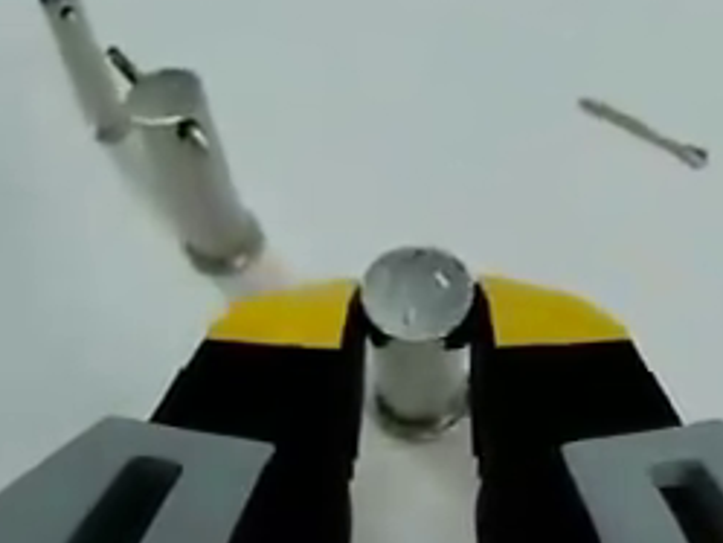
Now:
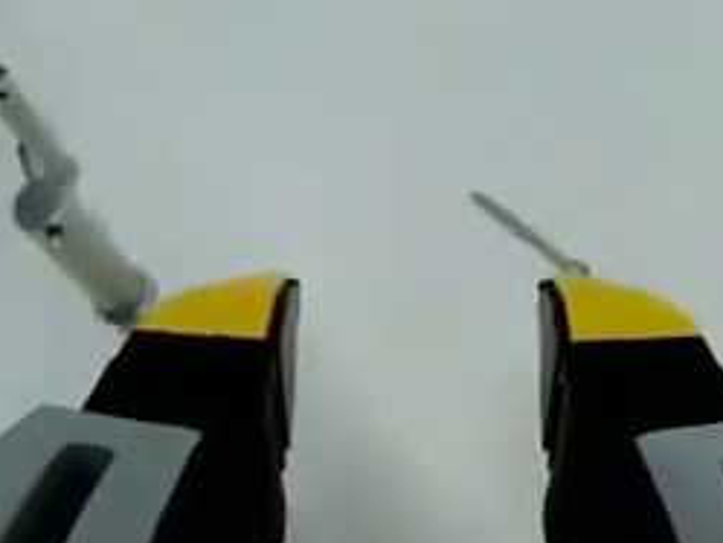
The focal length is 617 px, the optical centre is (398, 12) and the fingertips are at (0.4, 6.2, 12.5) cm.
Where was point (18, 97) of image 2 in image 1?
[82, 16]
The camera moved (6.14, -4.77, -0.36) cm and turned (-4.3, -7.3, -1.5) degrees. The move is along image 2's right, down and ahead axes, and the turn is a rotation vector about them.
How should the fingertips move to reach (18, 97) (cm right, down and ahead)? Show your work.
Match in image 1: (82, 16)
Lens distortion: too large to triangulate
Estimated depth ≈ 20.3 cm
Right of the camera ≈ -14.6 cm
Down from the camera ≈ 3.3 cm
Offset = (right, down, depth) − fingertips = (-14.6, 3.3, 20.3) − (0.4, 6.2, 12.5) = (-15.0, -2.9, 7.8) cm
If I closed now, would that point be between the fingertips? no
